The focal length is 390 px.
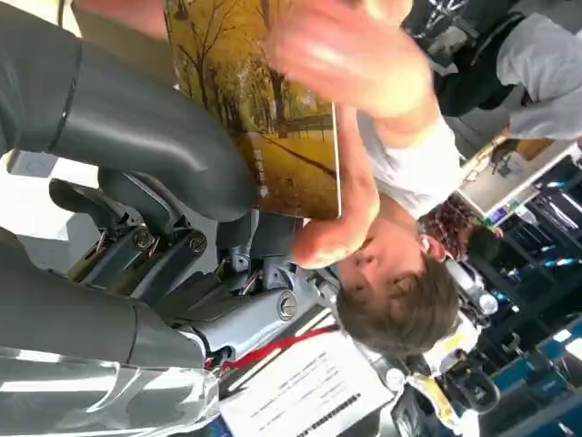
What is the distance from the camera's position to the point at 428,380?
181.4cm

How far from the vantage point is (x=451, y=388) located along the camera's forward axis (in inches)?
72.96

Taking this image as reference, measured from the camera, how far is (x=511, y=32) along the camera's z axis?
75.58 inches

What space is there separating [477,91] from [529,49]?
0.277 meters

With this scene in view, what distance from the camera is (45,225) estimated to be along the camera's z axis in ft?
1.937

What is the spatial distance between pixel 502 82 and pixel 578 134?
0.425m

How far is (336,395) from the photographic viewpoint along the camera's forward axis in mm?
5625

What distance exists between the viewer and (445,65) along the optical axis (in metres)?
2.213

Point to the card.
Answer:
(265, 99)

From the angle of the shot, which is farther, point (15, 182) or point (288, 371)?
point (288, 371)

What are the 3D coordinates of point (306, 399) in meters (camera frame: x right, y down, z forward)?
(0.218, 2.577, 5.609)

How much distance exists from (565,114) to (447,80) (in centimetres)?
56.0

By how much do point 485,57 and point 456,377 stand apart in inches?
60.48

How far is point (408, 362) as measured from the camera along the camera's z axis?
184.9cm

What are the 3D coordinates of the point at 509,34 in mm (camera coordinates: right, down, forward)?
(1031, -873, 1944)

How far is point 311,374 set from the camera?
566.4cm
